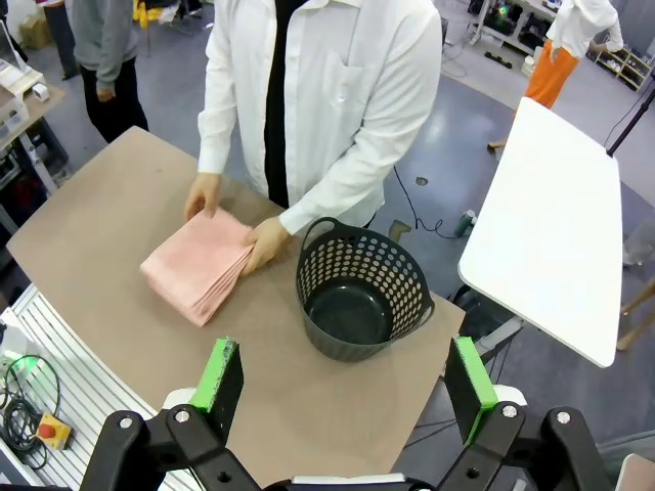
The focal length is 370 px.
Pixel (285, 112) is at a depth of 29 inches.
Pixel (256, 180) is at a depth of 39 inches.
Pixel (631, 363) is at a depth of 69 inches.
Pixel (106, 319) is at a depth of 30 inches.
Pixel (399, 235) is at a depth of 81 inches.
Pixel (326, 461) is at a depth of 26 inches.
